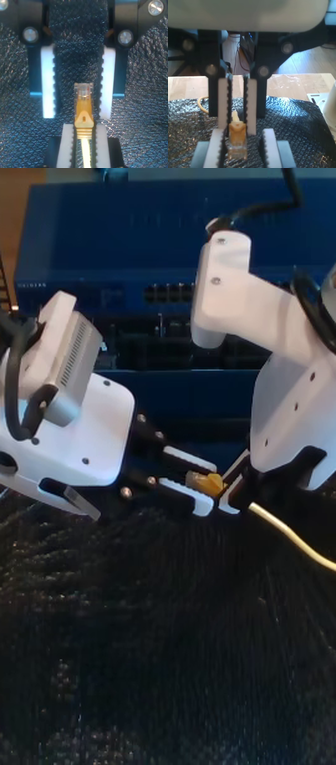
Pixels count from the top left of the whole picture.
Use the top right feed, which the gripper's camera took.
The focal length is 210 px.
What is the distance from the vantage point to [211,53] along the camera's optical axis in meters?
0.138

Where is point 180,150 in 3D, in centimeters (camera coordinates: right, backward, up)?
(-14.2, -42.3, -13.1)

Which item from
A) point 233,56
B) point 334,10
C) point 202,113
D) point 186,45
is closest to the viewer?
point 186,45

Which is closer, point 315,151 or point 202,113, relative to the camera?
point 315,151

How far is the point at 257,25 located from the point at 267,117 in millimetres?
418

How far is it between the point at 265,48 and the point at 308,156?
36.3 cm

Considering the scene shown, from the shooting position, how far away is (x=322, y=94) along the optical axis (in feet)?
2.262

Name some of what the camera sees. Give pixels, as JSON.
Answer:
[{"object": "plug", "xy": [237, 148]}]

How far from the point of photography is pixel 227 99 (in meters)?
0.150

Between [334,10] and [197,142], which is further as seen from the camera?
[334,10]

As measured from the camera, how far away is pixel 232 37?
222.3 centimetres

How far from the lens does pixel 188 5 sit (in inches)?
3.58

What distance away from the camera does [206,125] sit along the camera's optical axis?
18.35 inches

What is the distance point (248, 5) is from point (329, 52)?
230.8 centimetres

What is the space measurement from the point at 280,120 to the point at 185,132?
214mm

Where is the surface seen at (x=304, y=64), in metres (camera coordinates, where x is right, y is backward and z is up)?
(0.490, -2.033, 0.186)

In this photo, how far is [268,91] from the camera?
0.685 metres

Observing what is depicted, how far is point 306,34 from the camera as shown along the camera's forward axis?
138mm
